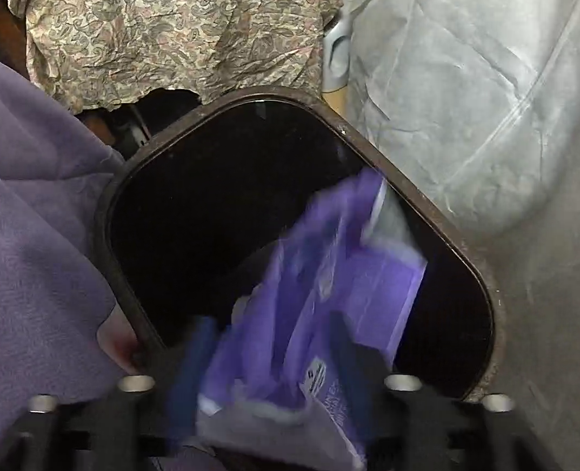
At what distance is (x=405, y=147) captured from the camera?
41.2 centimetres

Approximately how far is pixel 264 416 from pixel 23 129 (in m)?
0.189

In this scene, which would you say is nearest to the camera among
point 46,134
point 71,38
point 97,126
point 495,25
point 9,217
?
point 9,217

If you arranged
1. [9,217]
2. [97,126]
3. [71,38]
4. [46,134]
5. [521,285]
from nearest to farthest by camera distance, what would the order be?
[9,217], [46,134], [521,285], [71,38], [97,126]

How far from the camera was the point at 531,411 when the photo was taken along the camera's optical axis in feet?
0.840

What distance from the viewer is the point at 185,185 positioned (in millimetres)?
292

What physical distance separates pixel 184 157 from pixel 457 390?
0.913ft

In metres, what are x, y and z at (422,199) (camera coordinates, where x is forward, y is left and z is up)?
(0.217, -0.092, 0.025)

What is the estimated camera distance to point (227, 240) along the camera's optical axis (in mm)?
423

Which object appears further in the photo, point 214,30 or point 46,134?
point 214,30

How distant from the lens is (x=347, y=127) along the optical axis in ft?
0.795

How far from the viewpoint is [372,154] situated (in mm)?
232

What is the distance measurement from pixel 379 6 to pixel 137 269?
0.402 m

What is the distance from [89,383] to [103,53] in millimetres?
566

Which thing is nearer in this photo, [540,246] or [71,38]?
[540,246]

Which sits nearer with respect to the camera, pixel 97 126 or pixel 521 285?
pixel 521 285

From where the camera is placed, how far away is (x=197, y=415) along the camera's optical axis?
0.074 meters

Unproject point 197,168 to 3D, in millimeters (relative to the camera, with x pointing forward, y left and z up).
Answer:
(288, 84, 61)

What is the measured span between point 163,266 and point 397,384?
26.5 centimetres

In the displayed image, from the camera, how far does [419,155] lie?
396 millimetres

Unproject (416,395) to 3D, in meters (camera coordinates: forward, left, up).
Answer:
(0.072, -0.032, -0.040)

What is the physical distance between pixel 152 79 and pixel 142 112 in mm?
105

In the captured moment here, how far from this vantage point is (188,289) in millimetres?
337
